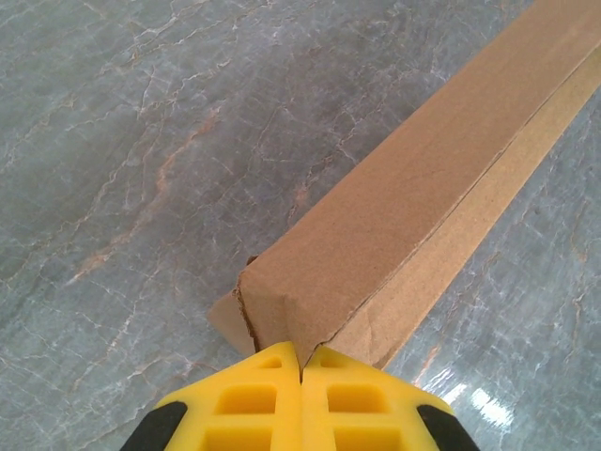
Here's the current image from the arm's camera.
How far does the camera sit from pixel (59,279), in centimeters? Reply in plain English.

Pixel (59,279) sits 25.7 centimeters from the camera.

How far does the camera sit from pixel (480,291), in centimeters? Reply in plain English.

Pixel (480,291) sits 32.6 centimeters from the camera.

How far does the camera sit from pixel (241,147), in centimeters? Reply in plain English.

Pixel (241,147) sits 31.5 centimeters from the camera.

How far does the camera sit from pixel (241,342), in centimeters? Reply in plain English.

Pixel (241,342) sits 26.8 centimeters from the camera.

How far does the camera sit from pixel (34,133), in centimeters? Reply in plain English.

Pixel (34,133) sits 28.0 centimeters from the camera.

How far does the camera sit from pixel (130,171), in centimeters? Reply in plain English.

Pixel (130,171) sits 28.9 centimeters from the camera.

